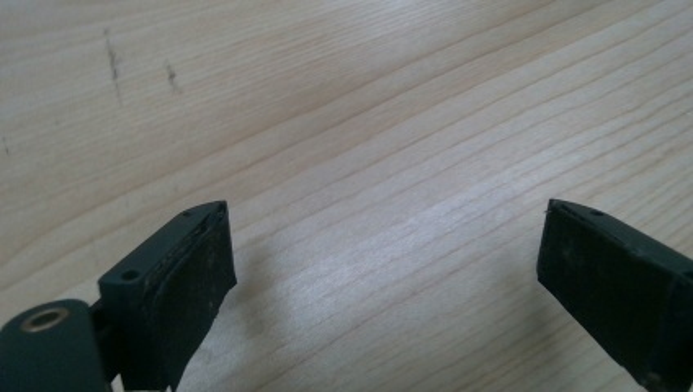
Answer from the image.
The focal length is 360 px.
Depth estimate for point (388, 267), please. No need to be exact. 11 cm
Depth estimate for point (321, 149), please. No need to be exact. 12 cm
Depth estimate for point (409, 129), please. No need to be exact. 13 cm
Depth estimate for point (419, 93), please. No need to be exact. 13 cm
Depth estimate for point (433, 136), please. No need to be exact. 12 cm
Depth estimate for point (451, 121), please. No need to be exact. 13 cm
